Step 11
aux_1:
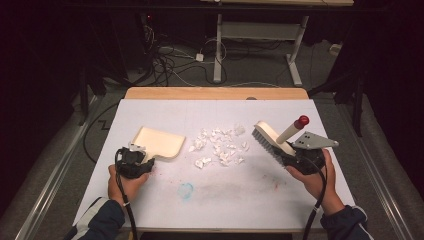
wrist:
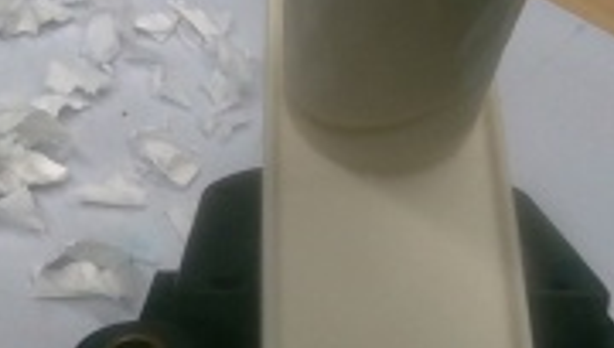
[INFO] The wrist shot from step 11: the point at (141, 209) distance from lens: 257 millimeters
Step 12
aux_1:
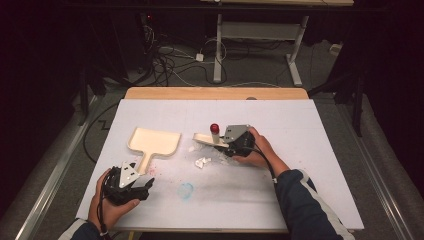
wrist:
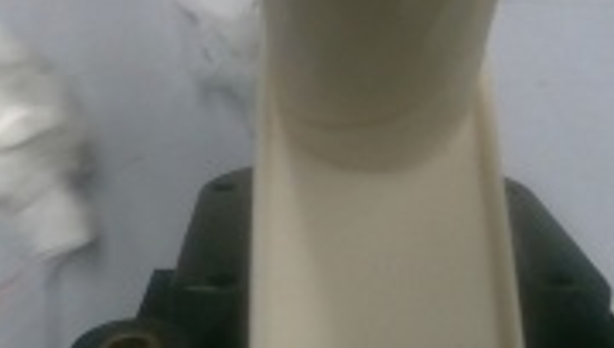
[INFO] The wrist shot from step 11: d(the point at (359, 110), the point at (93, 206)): 186 millimeters
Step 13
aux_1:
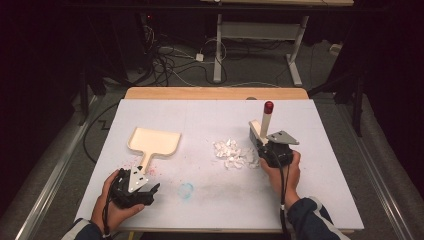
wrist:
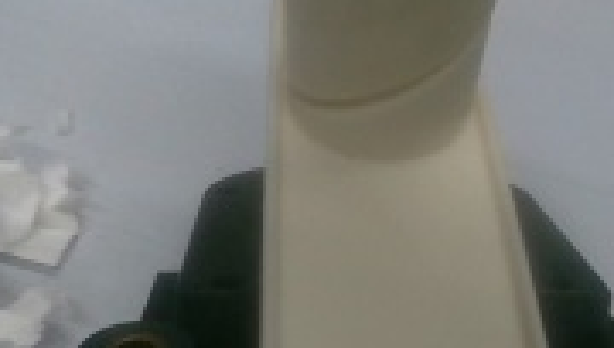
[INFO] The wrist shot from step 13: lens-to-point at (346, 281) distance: 81 millimeters
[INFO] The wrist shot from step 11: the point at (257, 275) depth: 84 millimeters
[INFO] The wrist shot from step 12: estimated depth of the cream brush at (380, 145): 90 millimeters
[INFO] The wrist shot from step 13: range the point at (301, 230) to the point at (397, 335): 17 millimeters
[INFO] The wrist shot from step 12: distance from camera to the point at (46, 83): 148 millimeters
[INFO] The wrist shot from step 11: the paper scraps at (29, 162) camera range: 260 millimeters
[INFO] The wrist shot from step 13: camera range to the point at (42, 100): 213 millimeters
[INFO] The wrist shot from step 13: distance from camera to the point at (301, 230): 86 millimeters
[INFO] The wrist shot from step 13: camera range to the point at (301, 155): 94 millimeters
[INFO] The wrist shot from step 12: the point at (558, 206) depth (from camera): 186 millimeters
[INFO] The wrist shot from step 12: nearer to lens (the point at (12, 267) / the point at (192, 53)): the point at (12, 267)
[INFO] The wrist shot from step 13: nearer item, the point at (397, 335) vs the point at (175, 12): the point at (397, 335)
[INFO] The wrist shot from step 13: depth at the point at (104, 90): 220 millimeters
